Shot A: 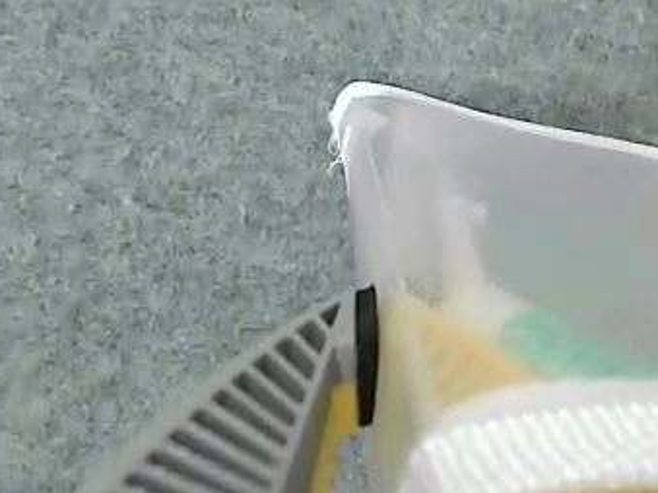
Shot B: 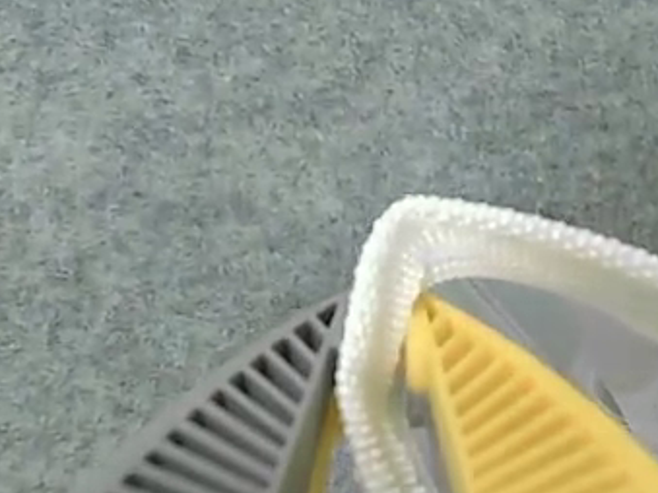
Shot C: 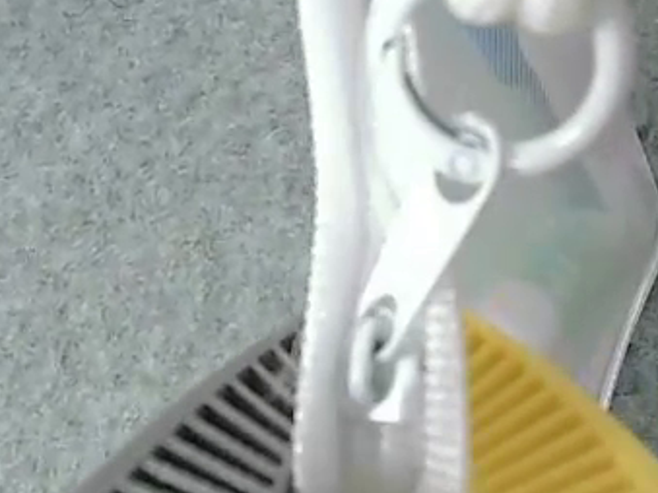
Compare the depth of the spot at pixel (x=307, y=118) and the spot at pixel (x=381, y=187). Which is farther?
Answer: the spot at pixel (x=307, y=118)
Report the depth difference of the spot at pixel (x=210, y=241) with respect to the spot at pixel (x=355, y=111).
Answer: 242 mm
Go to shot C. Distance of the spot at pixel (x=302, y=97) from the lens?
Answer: 351 mm
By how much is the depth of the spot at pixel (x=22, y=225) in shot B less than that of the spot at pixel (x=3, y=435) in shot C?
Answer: 122 mm
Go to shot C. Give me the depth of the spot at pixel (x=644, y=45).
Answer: 291 mm
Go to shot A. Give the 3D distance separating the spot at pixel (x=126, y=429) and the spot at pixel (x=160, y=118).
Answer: 84 mm
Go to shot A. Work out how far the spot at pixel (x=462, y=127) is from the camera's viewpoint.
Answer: 255 mm
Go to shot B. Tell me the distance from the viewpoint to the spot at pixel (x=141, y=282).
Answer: 261 mm
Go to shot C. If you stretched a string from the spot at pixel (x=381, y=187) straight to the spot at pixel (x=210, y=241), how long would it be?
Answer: 245 mm
